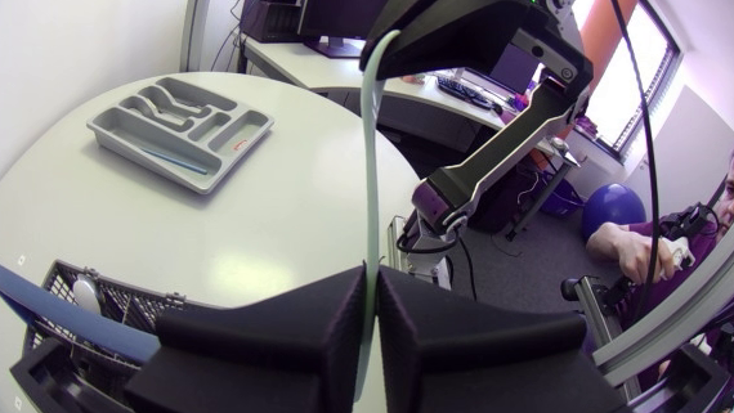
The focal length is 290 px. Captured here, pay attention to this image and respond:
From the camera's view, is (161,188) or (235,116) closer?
(161,188)

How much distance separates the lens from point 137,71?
70.5cm

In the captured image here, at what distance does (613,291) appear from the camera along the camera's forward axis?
443mm

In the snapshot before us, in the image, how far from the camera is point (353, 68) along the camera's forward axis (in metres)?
1.20

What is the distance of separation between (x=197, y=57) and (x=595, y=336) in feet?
4.29

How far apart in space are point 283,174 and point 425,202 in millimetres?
285

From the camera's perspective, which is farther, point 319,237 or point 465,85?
point 465,85

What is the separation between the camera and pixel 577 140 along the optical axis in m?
2.38

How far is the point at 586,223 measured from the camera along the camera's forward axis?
222.5 cm

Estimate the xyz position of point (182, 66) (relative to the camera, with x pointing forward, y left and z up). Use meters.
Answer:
(0.741, 0.614, 0.455)

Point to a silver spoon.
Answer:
[85,295]

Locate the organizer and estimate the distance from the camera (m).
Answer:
(183, 124), 0.510 m

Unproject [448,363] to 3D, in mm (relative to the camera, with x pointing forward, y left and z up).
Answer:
(40, -13, -25)

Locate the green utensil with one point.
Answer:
[374,178]

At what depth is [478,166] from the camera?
410 mm

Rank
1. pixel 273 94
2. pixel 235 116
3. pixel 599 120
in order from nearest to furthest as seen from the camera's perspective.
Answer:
1. pixel 235 116
2. pixel 273 94
3. pixel 599 120

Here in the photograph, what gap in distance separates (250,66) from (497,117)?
1395 mm

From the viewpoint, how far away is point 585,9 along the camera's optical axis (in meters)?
1.43

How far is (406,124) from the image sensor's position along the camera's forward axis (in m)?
2.30

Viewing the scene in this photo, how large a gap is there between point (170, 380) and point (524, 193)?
6.334 ft
